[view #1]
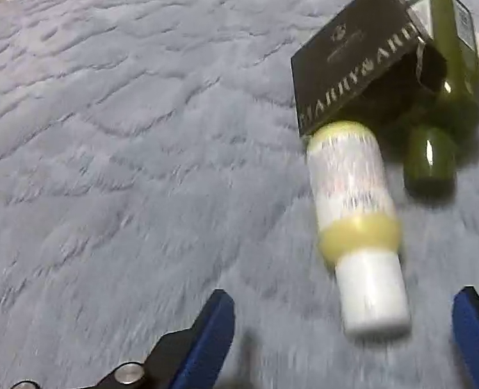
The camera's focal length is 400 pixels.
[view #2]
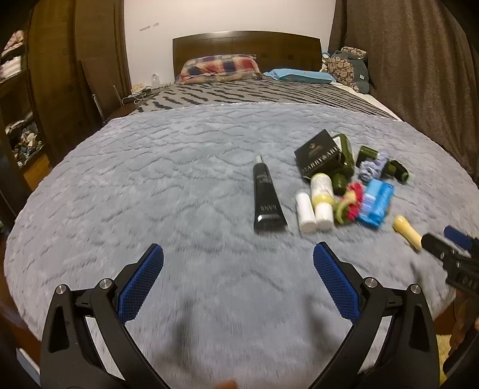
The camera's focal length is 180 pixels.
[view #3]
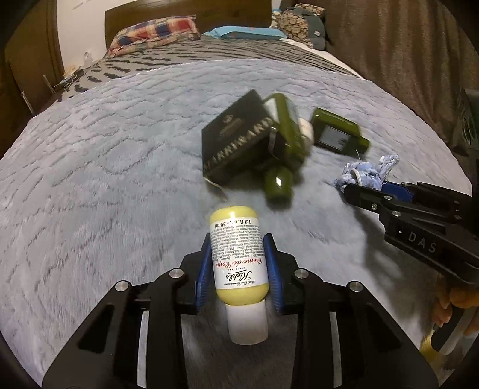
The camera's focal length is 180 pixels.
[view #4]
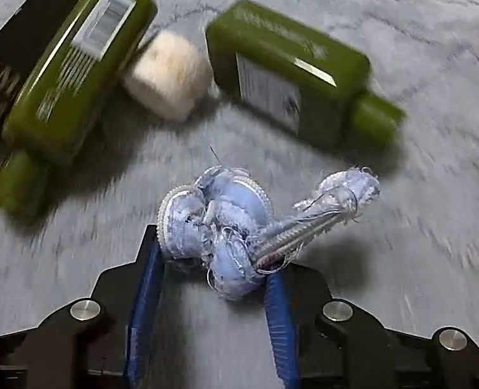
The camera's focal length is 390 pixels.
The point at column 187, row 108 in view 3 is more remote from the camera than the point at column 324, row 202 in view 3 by 9.1 centimetres.
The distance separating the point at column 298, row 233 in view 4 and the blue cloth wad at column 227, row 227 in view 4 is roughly 2.1 centimetres.
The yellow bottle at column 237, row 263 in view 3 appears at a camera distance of 8.8 centimetres.
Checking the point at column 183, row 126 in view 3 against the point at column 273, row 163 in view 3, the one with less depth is the point at column 273, row 163 in view 3.
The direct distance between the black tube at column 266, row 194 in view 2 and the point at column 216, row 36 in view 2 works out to 180.3 centimetres.
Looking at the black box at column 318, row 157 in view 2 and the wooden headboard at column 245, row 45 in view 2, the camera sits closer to the black box.
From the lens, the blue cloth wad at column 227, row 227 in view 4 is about 10.7 centimetres away.
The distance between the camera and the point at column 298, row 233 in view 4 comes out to 9.6 centimetres.
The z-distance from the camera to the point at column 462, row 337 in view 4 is 7.1 centimetres.
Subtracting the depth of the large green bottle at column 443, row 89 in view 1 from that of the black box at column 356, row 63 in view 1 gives 2.1 centimetres.
